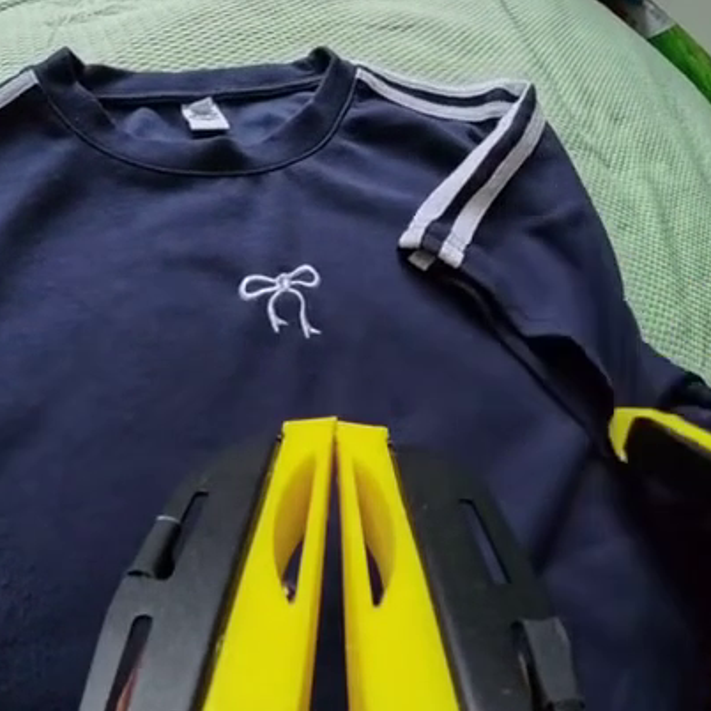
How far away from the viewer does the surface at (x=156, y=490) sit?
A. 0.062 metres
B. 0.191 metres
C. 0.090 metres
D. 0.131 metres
B
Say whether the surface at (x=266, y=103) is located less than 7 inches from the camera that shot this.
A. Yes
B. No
B
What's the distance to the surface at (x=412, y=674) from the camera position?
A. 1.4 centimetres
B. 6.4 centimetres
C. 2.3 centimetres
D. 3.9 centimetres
B
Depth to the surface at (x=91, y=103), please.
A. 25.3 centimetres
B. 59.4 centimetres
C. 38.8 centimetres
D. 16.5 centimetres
A
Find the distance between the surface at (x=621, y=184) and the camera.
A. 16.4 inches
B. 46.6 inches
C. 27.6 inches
A
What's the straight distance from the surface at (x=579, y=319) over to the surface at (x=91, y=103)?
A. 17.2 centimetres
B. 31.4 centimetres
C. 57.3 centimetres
B
